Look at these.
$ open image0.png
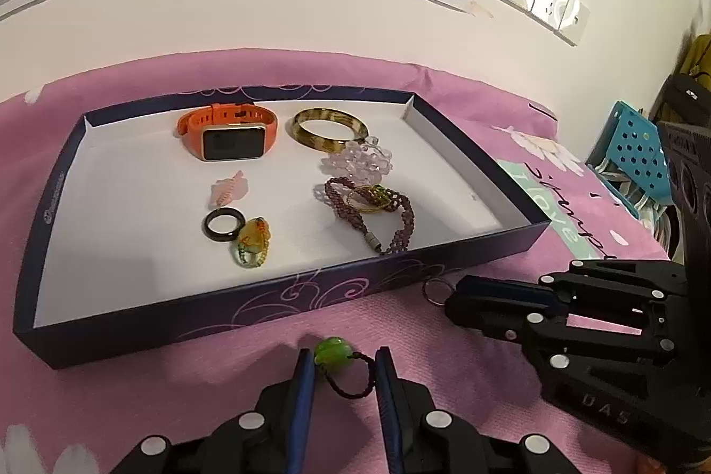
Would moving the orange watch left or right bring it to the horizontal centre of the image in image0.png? Right.
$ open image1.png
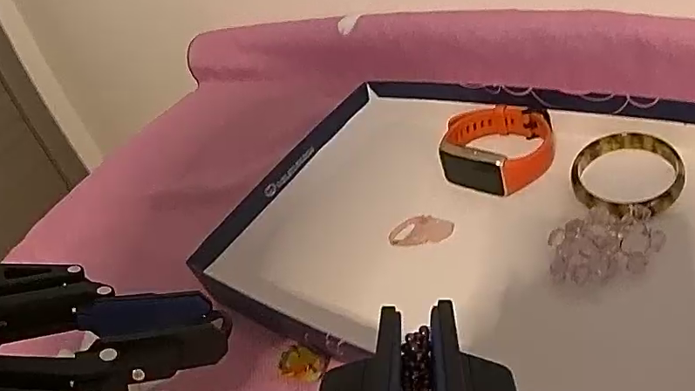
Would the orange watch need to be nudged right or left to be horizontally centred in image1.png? Left.
